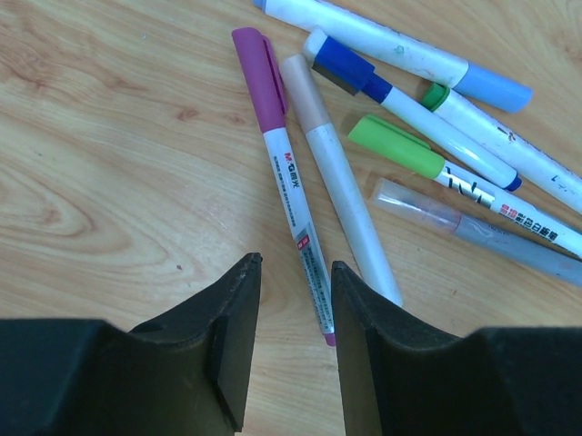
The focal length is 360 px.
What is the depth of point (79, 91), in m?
0.153
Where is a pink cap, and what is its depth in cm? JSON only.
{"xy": [257, 59], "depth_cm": 14.4}
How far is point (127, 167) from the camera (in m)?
0.158
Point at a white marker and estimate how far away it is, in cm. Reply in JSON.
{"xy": [449, 104], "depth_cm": 14.6}
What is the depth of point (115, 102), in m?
0.154
